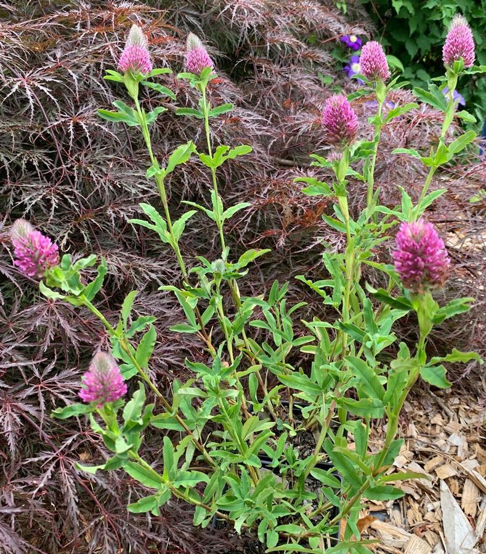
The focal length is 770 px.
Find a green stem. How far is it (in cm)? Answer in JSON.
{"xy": [169, 218], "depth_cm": 75.4}
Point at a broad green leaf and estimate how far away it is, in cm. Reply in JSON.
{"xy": [366, 377], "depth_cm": 64.9}
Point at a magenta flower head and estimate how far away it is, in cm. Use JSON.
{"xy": [420, 256], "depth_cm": 56.2}
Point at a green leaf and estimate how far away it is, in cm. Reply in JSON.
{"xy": [456, 357], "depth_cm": 57.3}
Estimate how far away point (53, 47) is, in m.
1.061
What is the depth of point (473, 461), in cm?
111.2
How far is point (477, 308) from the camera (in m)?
1.111
